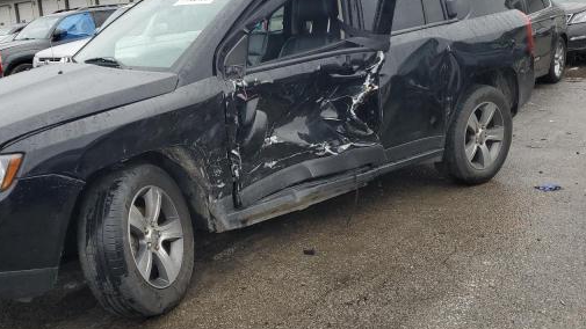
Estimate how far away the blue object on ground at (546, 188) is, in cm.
466.8
